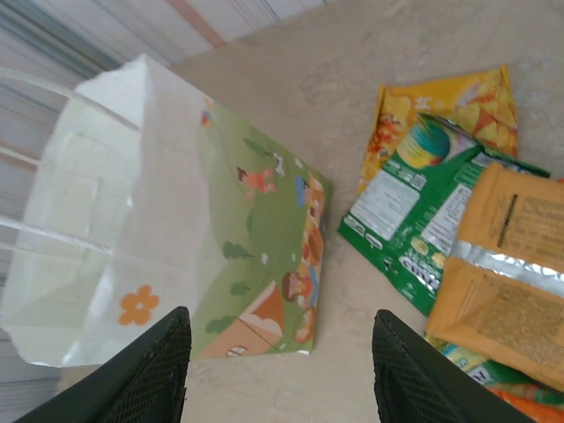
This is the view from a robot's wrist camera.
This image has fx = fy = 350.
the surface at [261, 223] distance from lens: 28.6 centimeters
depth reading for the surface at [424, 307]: 33.2 centimeters
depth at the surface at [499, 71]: 34.1 centimeters
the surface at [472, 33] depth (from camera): 39.3 centimeters
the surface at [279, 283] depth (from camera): 31.3 centimeters
